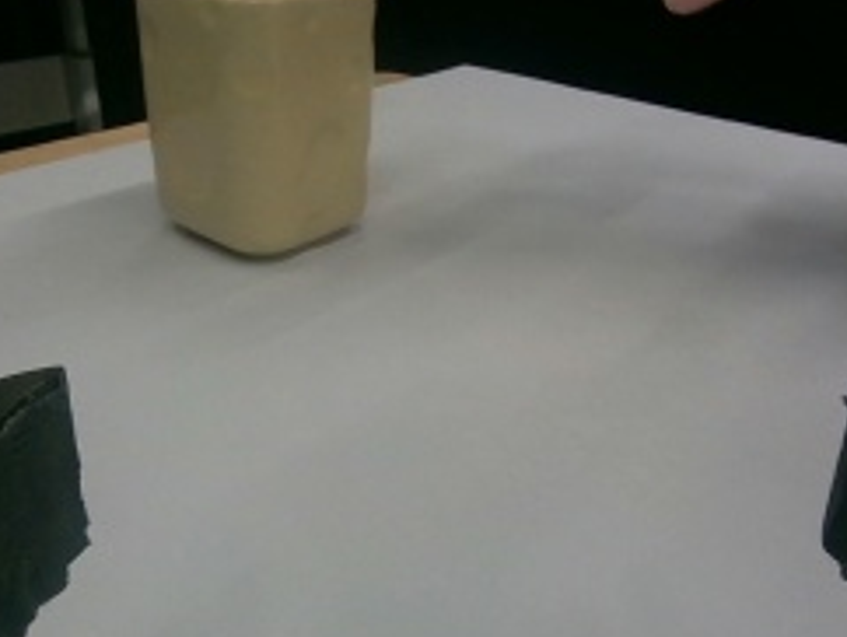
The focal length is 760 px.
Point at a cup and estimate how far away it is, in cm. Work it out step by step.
Pixel: (257, 106)
Edges: (150, 120), (370, 105)
Apparent size = √((370 - 150)² + (120 - 105)²) = 221 px
Physical size ≈ 9.8 cm
Distance from the camera = focal length × physical size / apparent size = 760 × 9.8 / 221 = 33.7 cm
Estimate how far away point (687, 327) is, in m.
0.314
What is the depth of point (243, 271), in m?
0.337
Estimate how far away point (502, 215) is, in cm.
40.8
